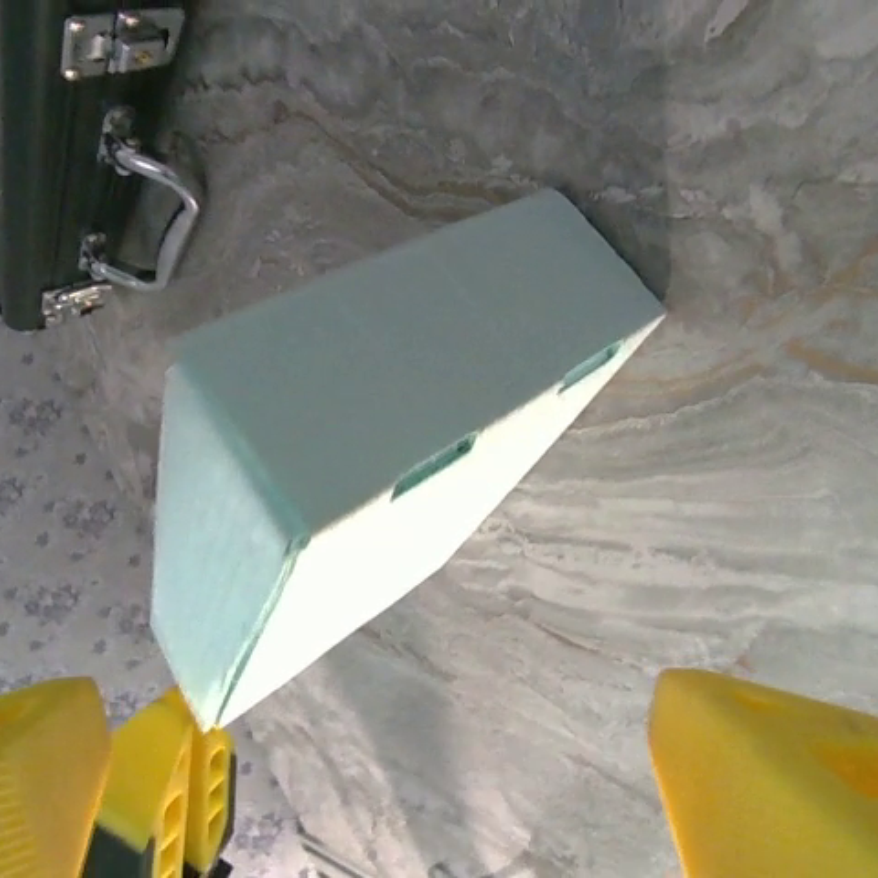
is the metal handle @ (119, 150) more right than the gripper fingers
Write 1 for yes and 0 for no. 0
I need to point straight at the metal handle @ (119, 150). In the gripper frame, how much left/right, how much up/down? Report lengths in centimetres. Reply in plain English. To line the gripper up with the metal handle @ (119, 150) in its own frame, it should move 9.9 centimetres left and 5.6 centimetres up.
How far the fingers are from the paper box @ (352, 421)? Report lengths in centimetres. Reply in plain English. Right now, the paper box @ (352, 421) is 4.4 centimetres from the gripper tips.
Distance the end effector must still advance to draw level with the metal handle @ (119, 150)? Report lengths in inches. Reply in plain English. The approach-axis offset between the TCP and the metal handle @ (119, 150) is 9.2 inches.
